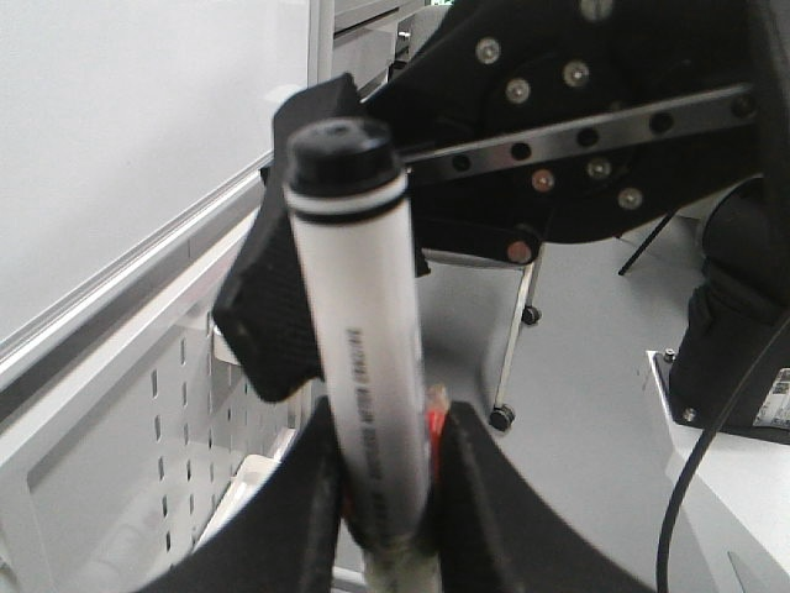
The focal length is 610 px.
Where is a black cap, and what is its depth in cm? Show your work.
Location: (338, 155)
Edges: (289, 161), (395, 153)
Size in pixels = sqrt((395 - 289)^2 + (161 - 153)^2) = 106 px
Actual size: about 1.4 cm
Depth = focal length * actual size / size in pixels = 610 * 1.4 / 106 = 8.1 cm
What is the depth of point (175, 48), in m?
0.37
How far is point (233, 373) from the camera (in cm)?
58.9
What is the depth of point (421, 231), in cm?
17.2
